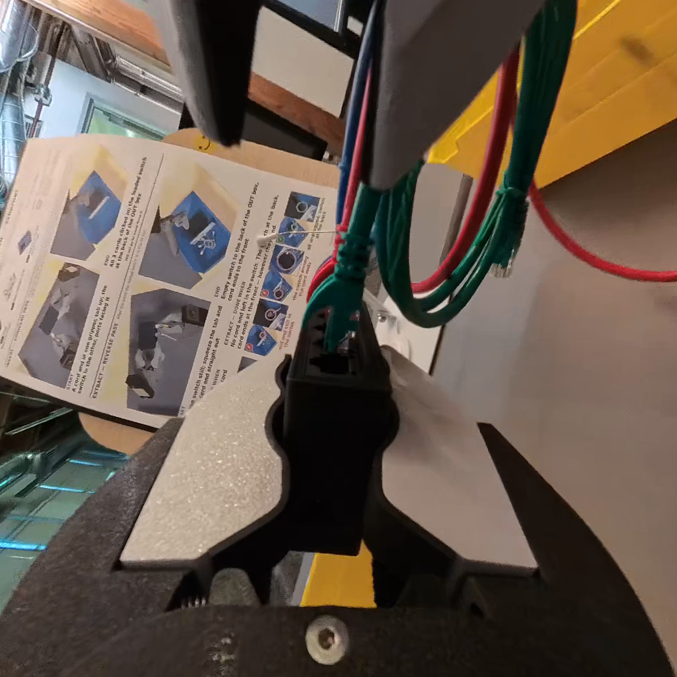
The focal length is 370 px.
The distance between the lens and point <175, 312> is 38.2 centimeters.
Measured in 3D, the distance from point <175, 312> to point <529, 410> is 33.9 centimeters.
Taking depth into account, point <3, 475> and point <164, 99> are 477.4 centimeters apart.
Weighing point <309, 502> against point <164, 99> for camera distance, the nearer is point <309, 502>.
Measured from the camera, point <71, 138> is 44.4 centimeters away.
Point <529, 410> sits 29.0 centimeters from the camera.
